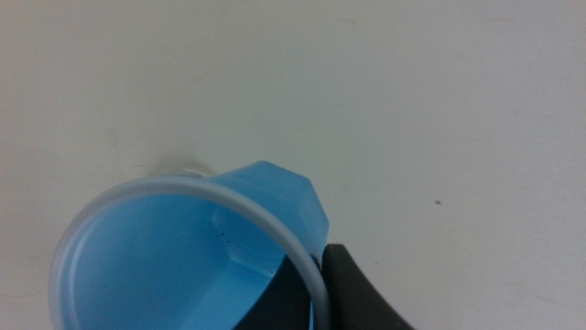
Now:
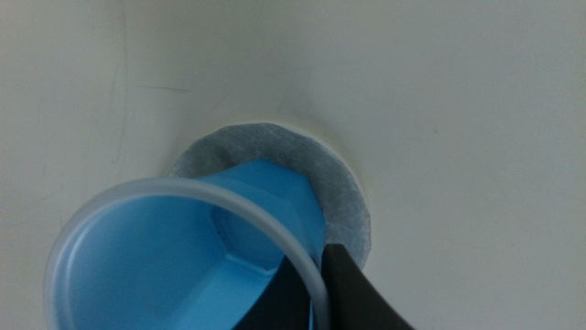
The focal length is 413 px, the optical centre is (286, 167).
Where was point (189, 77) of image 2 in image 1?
[151, 166]
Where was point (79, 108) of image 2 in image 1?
[107, 189]
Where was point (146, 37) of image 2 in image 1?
[133, 153]
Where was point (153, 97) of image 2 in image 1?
[137, 177]
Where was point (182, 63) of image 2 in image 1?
[148, 161]
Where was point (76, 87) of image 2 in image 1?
[106, 180]
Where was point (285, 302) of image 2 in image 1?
on the gripper
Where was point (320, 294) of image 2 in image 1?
on the gripper
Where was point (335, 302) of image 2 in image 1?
on the gripper
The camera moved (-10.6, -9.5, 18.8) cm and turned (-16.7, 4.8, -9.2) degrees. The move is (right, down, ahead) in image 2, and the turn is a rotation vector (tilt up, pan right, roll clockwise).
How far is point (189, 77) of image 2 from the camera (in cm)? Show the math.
Match in image 1: (151, 166)
Lens distortion: small
Corrected for the turn = (151, 166) rotated by (16.7, -4.8, 9.2) degrees = (115, 13)
Shift in x = 115 - 189 = -74 px
Pixels from centre = 115 - 286 = -171 px
Depth = (focal length * move right - pixels from centre * move ahead) / shift = (413 * (-10.6) - (-171) * 18.8) / (-74) = (-4377.8 - (-3214.8)) / (-74) = -1163 / (-74) = 15.7 cm
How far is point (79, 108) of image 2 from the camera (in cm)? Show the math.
Match in image 1: (107, 189)
Lens distortion: small
Corrected for the turn = (107, 189) rotated by (16.7, -4.8, 9.2) degrees = (65, 31)
Shift in y = 31 - 108 = -77 px
Pixels from centre = 31 - 167 = -136 px
Depth = (focal length * move down - pixels from centre * move ahead) / shift = (413 * (-9.5) - (-136) * 18.8) / (-77) = (-3923.5 - (-2556.8)) / (-77) = -1366.7 / (-77) = 17.7 cm
